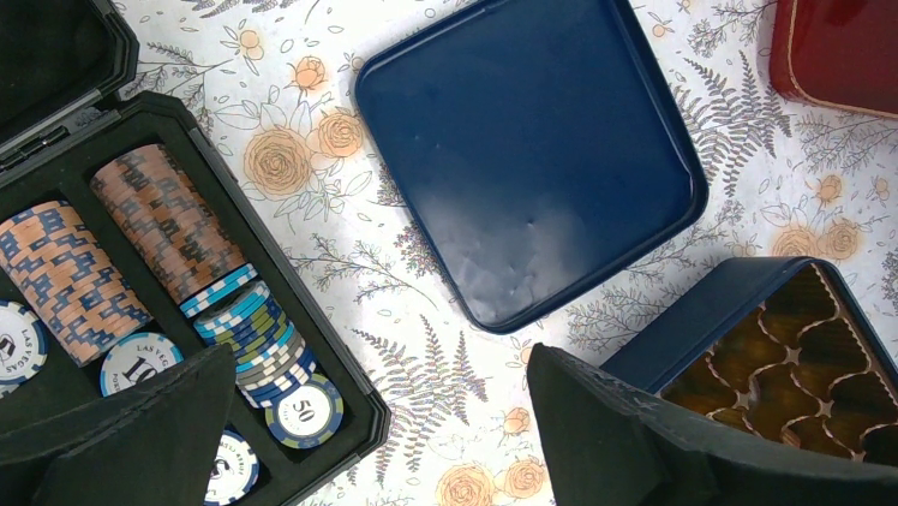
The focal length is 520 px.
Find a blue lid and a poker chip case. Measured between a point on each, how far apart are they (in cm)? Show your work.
Blue lid: at (518, 105), depth ~ 32.6 cm
Poker chip case: at (9, 119), depth ~ 23.4 cm
Offset in the image plane ~ 25.8 cm
Depth offset = 32.6 - 23.4 = 9.2 cm
Distance = sqrt(offset in the image plane**2 + depth offset**2) = sqrt(25.8**2 + 9.2**2) = 27.4 cm
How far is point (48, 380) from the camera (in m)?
0.24
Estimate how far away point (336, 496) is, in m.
0.32
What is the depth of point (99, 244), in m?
0.24
